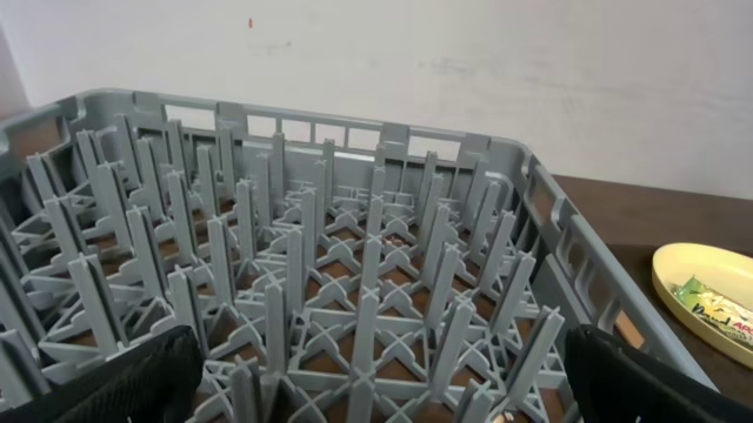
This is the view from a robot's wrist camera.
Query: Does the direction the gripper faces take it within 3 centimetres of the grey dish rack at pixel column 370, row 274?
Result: no
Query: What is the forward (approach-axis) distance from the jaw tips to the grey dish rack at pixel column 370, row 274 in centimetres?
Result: 14.8
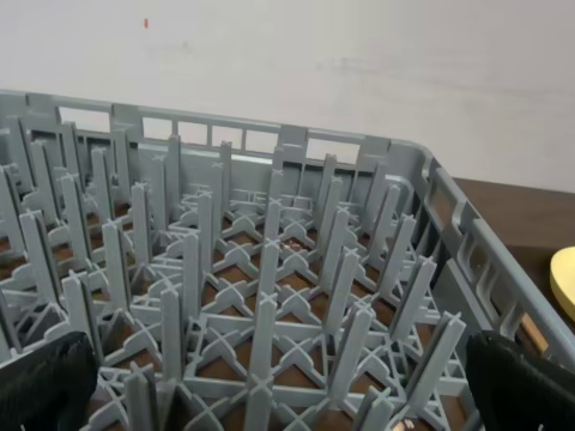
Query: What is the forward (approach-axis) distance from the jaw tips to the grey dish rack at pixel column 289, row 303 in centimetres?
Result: 18.1
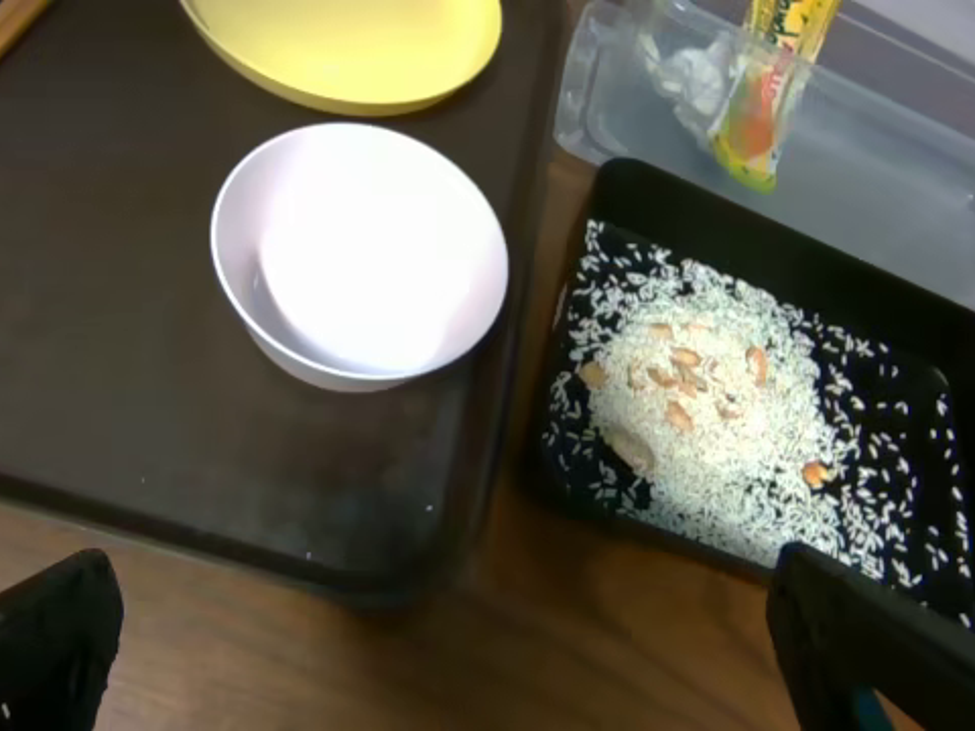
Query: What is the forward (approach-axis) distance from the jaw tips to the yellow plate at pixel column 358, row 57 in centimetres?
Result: 33.0
